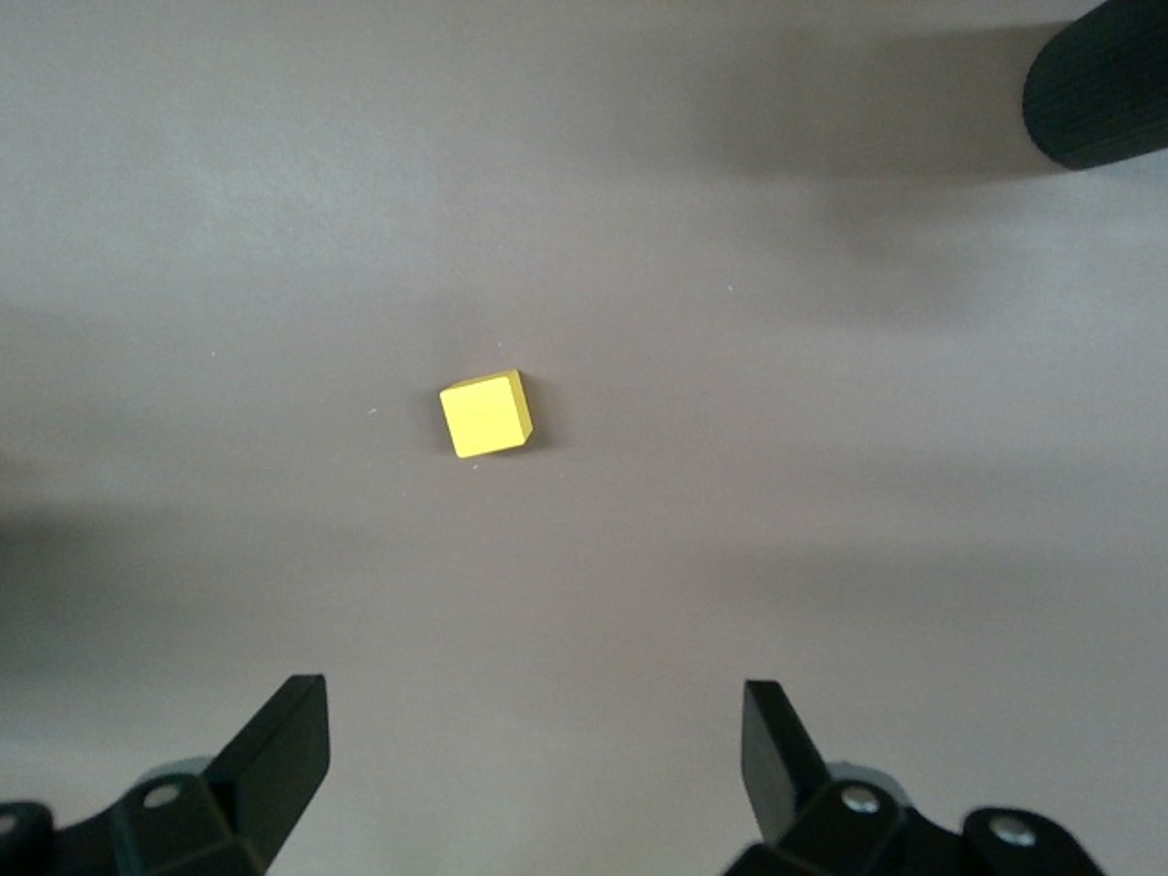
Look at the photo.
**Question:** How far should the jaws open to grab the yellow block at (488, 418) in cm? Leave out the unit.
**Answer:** 5.7

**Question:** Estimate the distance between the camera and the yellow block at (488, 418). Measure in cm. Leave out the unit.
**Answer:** 49.2

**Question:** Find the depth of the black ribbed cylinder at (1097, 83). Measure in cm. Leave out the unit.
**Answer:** 38.6

